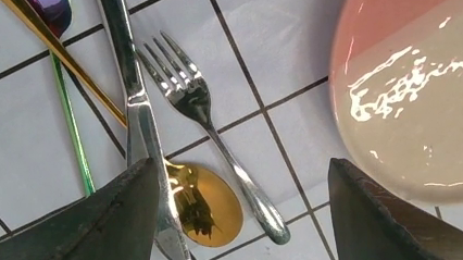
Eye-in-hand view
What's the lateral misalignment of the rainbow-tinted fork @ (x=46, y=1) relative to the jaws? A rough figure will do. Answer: 9 cm left
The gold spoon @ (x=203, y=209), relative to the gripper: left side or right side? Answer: Left
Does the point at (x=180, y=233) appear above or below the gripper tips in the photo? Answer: Below
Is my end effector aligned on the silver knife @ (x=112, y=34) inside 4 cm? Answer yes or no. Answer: No
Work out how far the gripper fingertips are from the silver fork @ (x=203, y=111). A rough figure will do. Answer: About 11 cm
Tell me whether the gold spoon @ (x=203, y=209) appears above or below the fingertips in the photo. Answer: Below
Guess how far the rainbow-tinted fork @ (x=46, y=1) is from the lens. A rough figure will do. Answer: About 22 cm
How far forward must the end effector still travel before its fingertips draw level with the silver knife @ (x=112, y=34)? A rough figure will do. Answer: About 10 cm
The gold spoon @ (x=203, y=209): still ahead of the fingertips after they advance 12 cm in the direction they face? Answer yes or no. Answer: No
